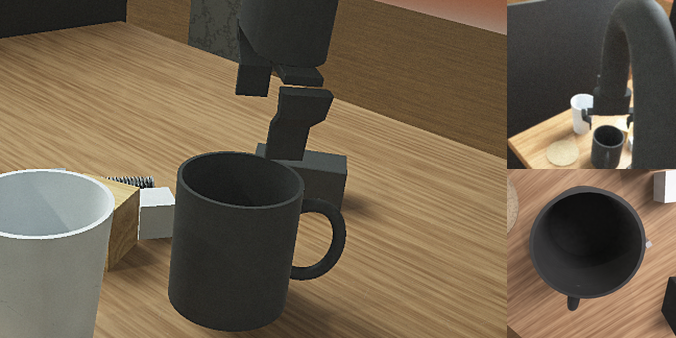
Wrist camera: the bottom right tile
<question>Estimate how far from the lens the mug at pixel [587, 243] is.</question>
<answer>23.9cm</answer>
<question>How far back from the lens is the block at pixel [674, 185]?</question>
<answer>19.6cm</answer>
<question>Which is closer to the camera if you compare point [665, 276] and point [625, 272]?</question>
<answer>point [625, 272]</answer>
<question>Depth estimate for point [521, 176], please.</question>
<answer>21.0cm</answer>
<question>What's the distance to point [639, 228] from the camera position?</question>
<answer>14.1cm</answer>
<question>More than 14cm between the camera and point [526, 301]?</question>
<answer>yep</answer>
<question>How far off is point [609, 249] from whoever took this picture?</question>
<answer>22.6cm</answer>
